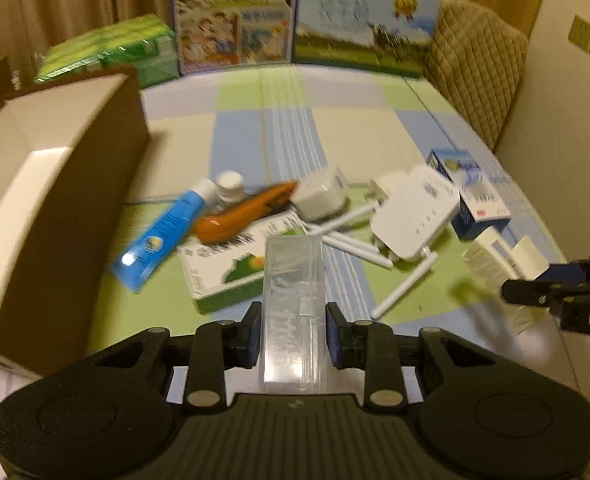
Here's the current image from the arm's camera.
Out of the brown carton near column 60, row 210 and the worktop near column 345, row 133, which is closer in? the brown carton
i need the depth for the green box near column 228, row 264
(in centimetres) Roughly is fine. 26 cm
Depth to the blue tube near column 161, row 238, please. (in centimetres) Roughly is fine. 29 cm
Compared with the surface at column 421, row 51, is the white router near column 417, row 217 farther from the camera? no
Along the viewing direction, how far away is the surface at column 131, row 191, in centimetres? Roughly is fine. 34 cm
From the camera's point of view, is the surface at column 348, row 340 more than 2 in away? yes
